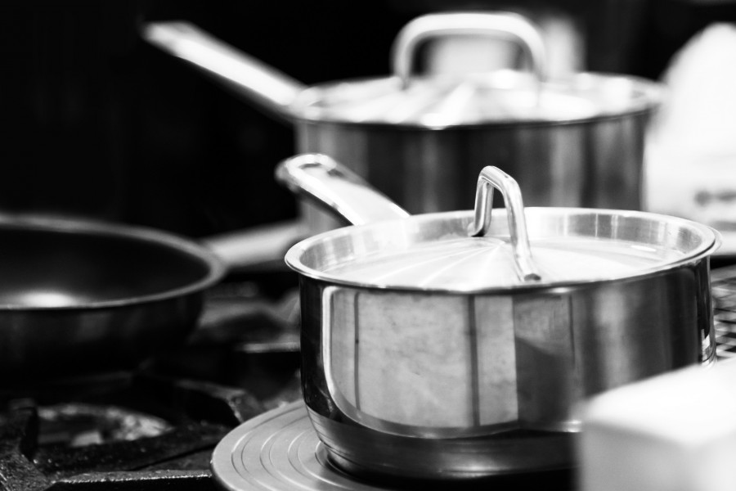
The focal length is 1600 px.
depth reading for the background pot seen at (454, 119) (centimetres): 83.5
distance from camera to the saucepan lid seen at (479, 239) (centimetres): 64.8
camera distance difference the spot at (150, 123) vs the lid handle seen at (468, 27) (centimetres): 25.2
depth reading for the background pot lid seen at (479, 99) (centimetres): 87.6
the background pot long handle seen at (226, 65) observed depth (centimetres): 101.3
